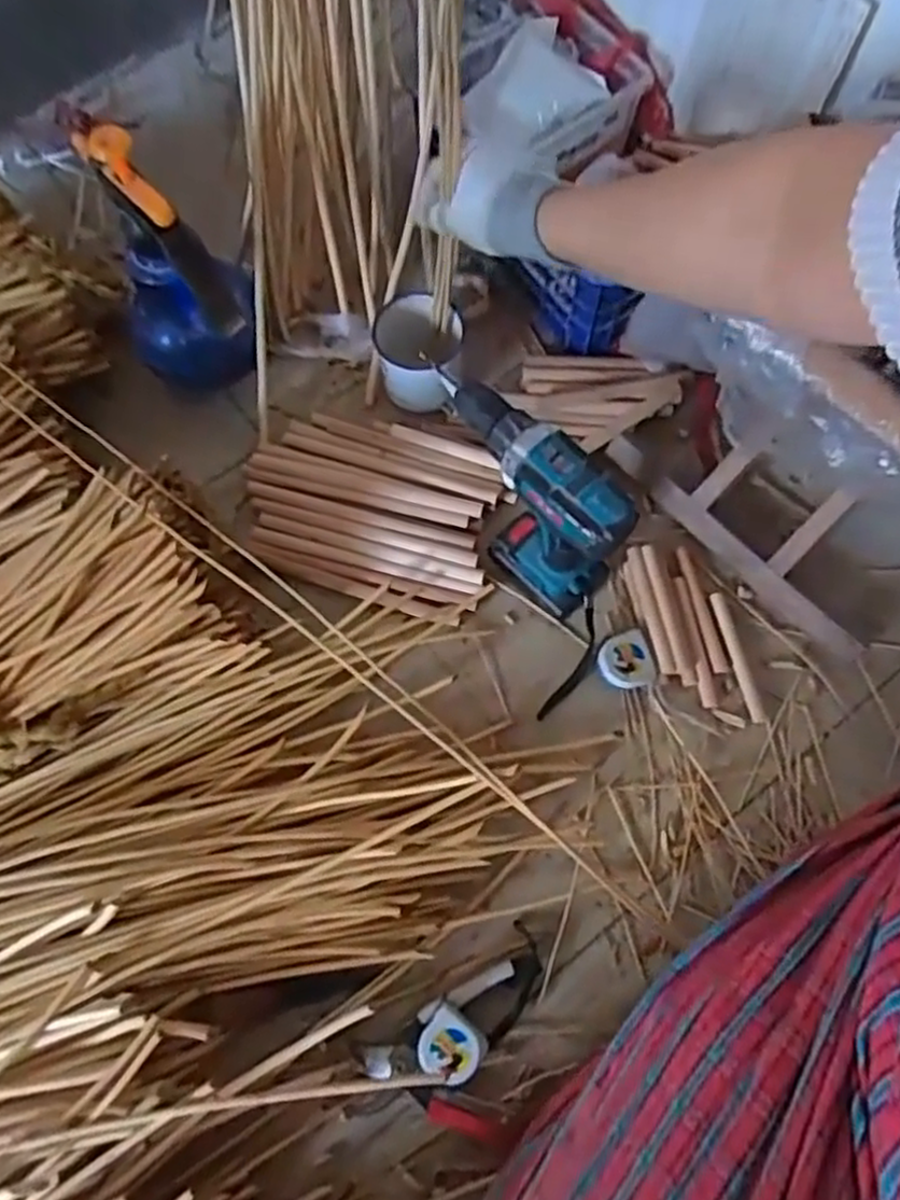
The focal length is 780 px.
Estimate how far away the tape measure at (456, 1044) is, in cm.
65.7
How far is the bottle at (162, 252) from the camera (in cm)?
73.3
